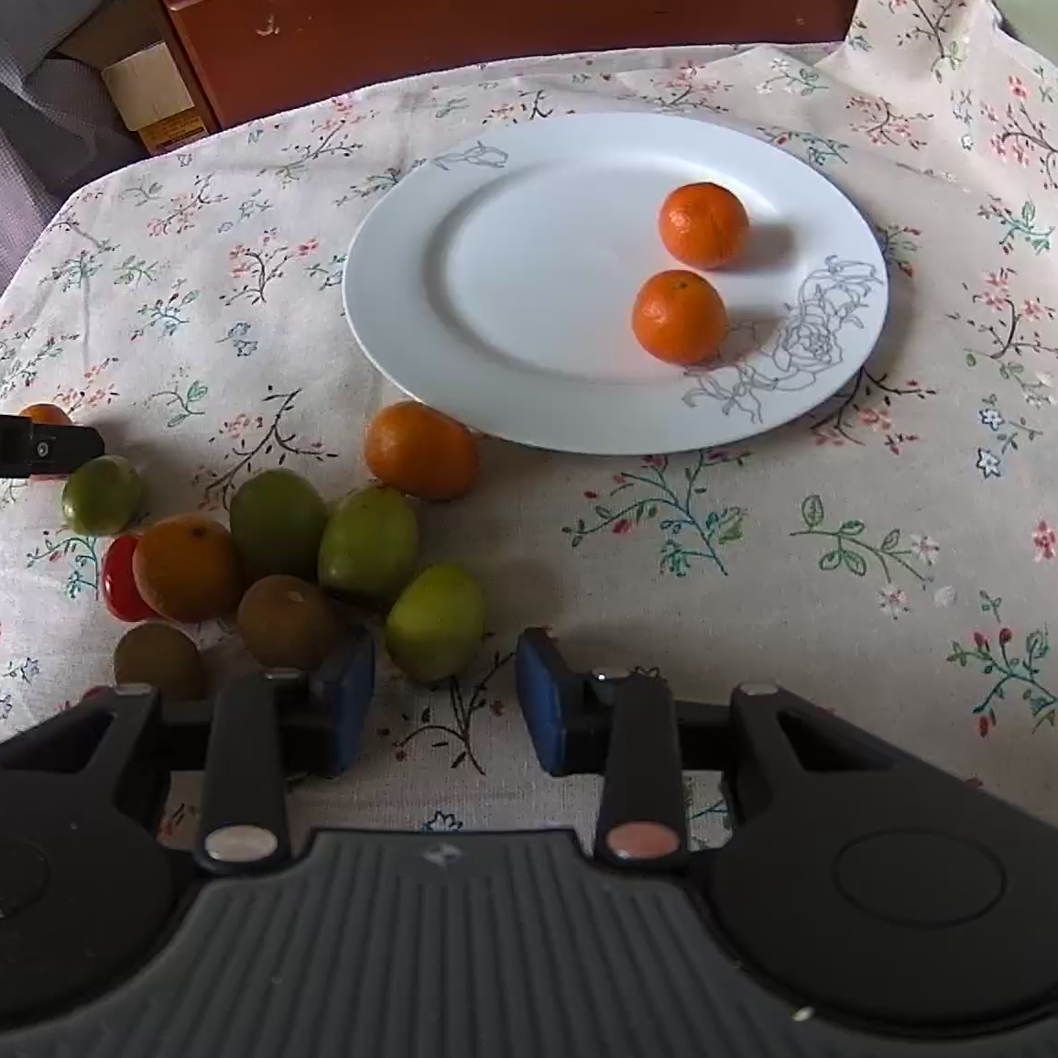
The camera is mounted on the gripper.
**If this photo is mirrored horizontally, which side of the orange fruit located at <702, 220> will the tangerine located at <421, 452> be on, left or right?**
right

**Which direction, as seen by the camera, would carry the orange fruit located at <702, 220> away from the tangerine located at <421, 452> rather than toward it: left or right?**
right

